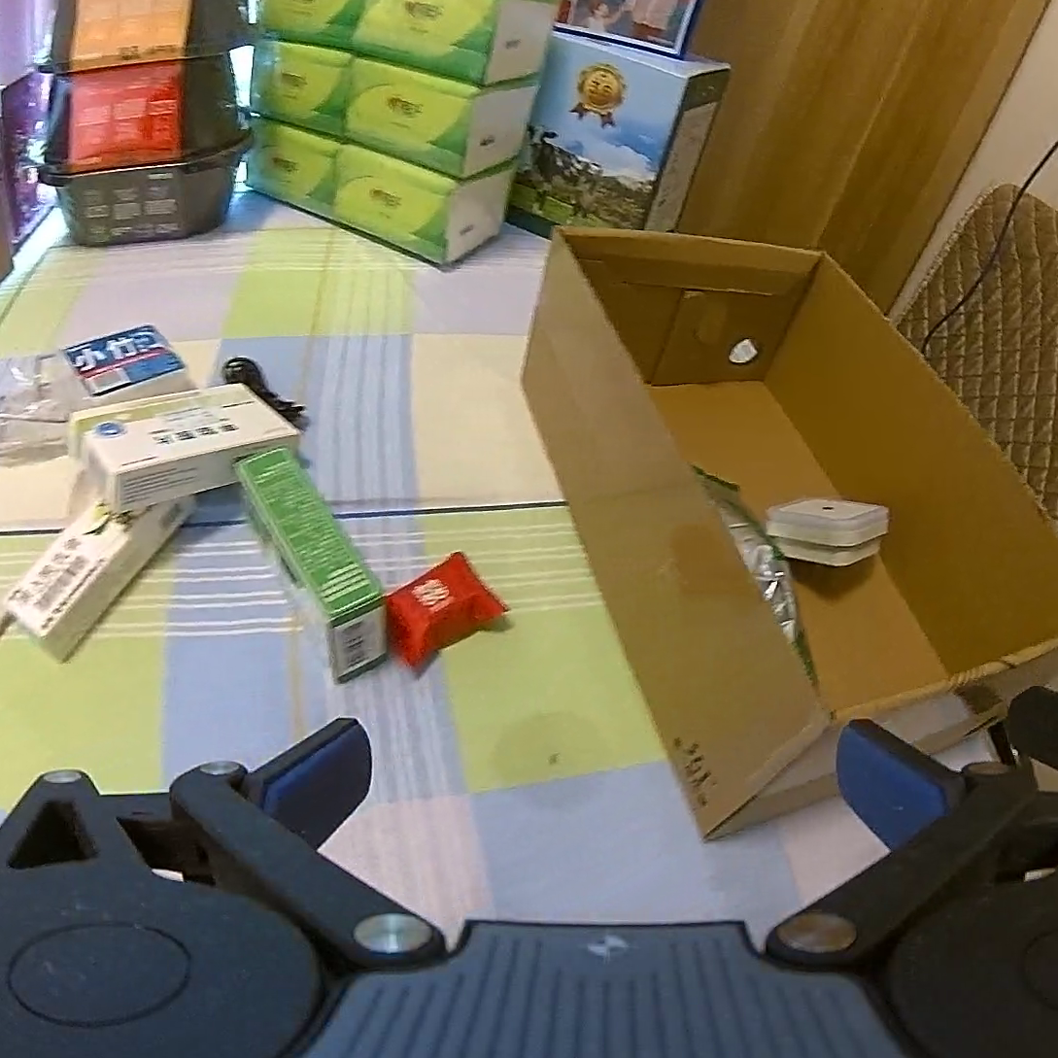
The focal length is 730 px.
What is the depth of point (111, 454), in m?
0.302
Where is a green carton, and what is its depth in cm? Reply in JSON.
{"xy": [288, 508], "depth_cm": 32.8}
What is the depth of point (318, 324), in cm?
50.0
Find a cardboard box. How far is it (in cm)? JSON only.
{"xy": [972, 604], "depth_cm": 41.0}
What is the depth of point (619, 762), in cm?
34.8
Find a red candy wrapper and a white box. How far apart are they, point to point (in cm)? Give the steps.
Red candy wrapper: pixel (444, 604), depth ≈ 35.5 cm
White box: pixel (169, 447), depth ≈ 32.8 cm
Gap in the image plane ≈ 16.9 cm
Depth gap = 35.5 − 32.8 = 2.7 cm
Straight-line distance = √(gap in the image plane² + depth gap²) = √(16.9² + 2.7²) = 17.1 cm
